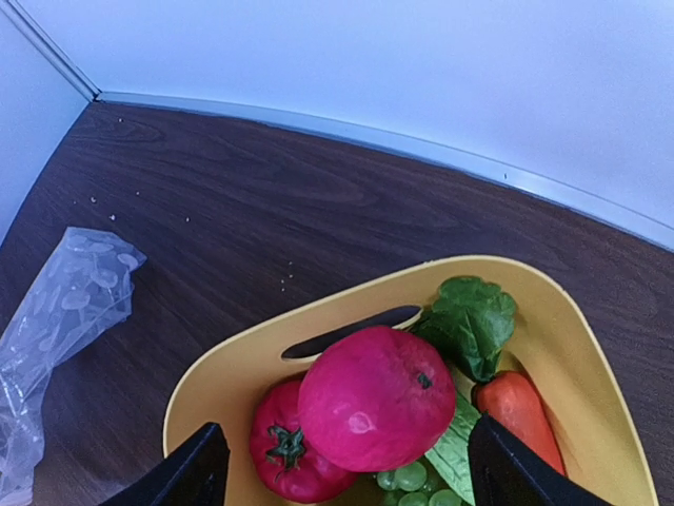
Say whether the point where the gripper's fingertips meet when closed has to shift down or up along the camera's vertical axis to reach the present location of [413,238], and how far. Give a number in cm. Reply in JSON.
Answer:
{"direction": "up", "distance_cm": 6.4}

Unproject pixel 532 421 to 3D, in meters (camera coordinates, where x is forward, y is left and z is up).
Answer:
(0.176, -0.113, -0.101)

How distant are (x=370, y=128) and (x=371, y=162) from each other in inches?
1.79

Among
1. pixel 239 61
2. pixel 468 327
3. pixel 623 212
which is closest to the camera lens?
pixel 468 327

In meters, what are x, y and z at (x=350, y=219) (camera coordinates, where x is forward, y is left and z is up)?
(0.306, -0.007, 0.027)

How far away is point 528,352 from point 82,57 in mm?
793

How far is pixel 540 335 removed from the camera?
0.166 meters

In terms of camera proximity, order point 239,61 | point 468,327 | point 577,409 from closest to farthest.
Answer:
point 577,409
point 468,327
point 239,61

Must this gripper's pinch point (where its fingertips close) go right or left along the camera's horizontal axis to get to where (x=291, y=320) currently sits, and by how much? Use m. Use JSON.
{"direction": "left", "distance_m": 0.025}

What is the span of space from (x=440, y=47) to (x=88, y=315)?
379mm

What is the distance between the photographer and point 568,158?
0.248 m

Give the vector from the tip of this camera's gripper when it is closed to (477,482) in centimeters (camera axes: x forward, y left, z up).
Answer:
(-1.1, -3.6, -1.0)

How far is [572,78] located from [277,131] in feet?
0.961

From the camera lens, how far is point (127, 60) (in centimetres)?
43.4

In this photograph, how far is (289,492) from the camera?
0.561 feet

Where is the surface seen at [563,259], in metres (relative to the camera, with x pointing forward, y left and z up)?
(0.247, -0.176, -0.007)

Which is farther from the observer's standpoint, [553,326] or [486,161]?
[486,161]

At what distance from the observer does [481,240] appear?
10.62 inches

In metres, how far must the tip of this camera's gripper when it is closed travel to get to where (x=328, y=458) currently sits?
0.075

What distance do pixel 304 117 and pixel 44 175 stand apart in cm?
55.6

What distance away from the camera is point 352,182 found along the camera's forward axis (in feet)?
1.053

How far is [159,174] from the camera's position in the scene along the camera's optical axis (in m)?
0.398

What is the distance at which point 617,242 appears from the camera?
23.8cm

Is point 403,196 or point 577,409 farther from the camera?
point 403,196

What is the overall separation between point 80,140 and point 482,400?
0.716 meters

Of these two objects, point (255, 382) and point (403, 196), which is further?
point (403, 196)

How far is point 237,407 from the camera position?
20.0 centimetres
